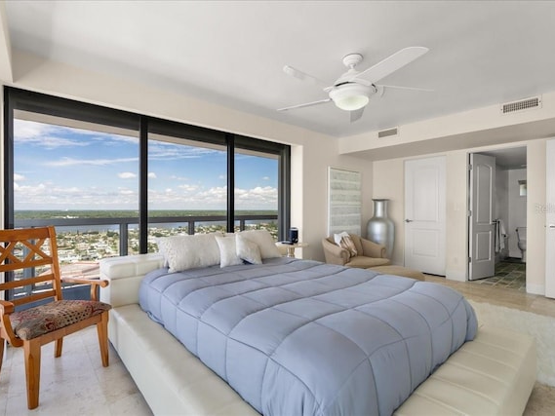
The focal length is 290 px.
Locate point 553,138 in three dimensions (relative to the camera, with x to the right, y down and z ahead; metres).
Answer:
(3.75, -0.94, 4.03)

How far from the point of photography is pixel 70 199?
3.09m

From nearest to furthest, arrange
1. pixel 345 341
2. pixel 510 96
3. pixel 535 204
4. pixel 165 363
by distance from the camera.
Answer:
pixel 345 341 → pixel 165 363 → pixel 510 96 → pixel 535 204

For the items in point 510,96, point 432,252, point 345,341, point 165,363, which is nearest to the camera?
point 345,341

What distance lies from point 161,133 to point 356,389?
3.33 metres

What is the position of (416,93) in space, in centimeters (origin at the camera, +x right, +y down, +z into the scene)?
(156, -129, 327)

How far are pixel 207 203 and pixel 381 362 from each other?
10.8ft

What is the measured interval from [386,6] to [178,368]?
252 centimetres

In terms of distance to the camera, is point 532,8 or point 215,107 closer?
point 532,8

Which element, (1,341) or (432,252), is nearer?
(1,341)

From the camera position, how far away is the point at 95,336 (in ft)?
8.82

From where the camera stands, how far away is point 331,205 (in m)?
5.12

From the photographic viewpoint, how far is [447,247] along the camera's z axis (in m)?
5.15

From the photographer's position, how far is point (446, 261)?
5186mm

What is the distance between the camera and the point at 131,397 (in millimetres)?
1833

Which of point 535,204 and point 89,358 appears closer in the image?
point 89,358

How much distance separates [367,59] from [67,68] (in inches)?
107

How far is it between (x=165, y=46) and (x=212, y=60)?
408 mm

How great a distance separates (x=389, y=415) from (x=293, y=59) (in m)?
2.59

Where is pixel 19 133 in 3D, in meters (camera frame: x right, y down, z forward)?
(-2.51, -0.72, 2.73)

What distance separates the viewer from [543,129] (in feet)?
12.3

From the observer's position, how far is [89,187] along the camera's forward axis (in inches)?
128

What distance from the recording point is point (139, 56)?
2483mm
